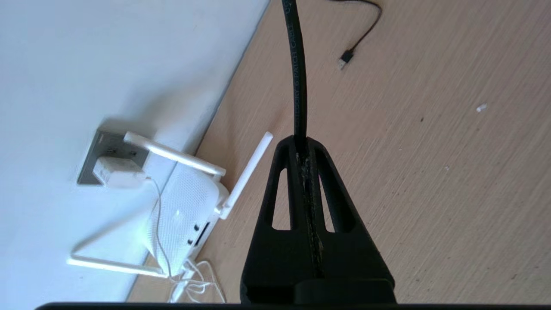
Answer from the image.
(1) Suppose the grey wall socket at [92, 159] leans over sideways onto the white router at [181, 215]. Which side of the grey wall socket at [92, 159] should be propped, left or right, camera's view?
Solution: Right.
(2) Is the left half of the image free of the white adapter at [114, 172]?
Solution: No.
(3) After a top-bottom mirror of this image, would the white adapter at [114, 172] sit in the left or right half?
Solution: Left.
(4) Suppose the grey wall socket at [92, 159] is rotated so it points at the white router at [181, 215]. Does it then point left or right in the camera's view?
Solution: Right.
